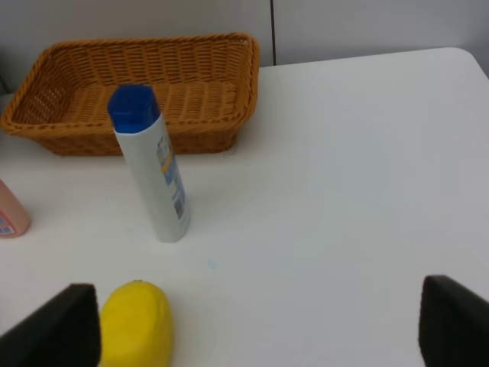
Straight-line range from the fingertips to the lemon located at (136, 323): 26.4 cm.
